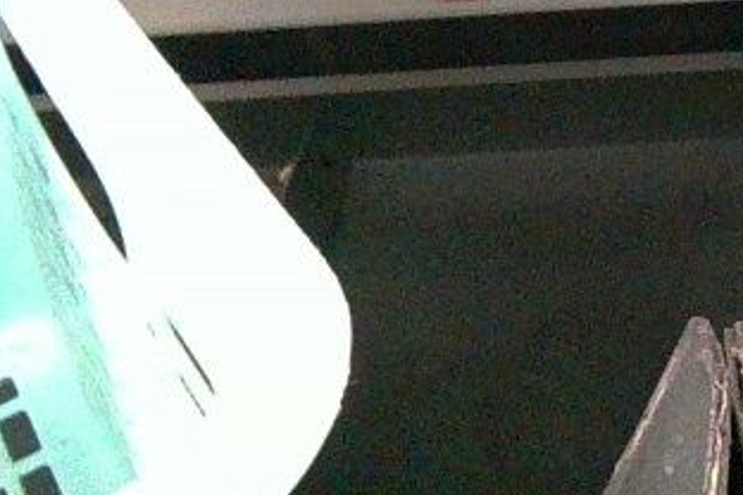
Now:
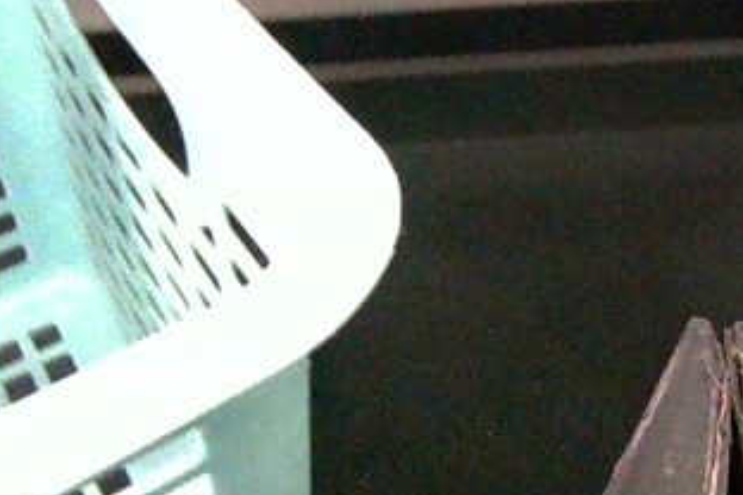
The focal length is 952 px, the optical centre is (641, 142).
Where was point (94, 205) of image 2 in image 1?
[47, 260]
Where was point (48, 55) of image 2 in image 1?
out of view
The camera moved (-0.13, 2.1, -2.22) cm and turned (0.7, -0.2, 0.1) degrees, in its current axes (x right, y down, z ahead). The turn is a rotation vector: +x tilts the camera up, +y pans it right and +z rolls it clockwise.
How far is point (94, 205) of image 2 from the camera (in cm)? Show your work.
In image 1: (47, 260)
Lens distortion: too large to triangulate
Depth ≈ 33.3 cm
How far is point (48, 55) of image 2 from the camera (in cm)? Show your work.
In image 1: out of view, so can't triangulate
Depth ≈ 32.2 cm
